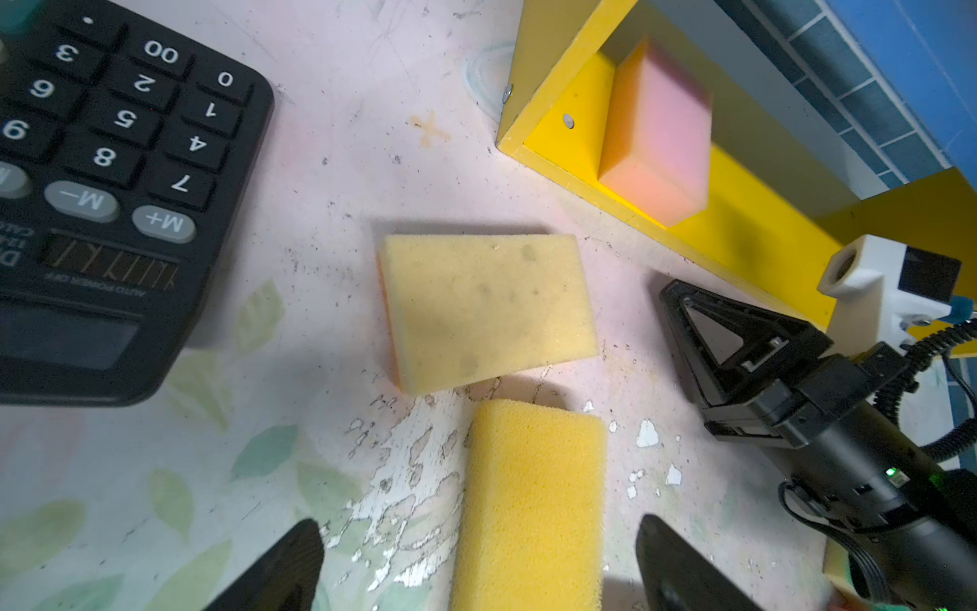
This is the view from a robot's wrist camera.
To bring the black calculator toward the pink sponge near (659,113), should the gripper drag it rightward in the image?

yes

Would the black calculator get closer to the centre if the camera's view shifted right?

no

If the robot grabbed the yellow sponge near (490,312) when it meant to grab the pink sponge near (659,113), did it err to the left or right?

left

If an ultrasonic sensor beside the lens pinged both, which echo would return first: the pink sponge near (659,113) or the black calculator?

the black calculator

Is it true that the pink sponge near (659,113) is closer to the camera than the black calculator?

no

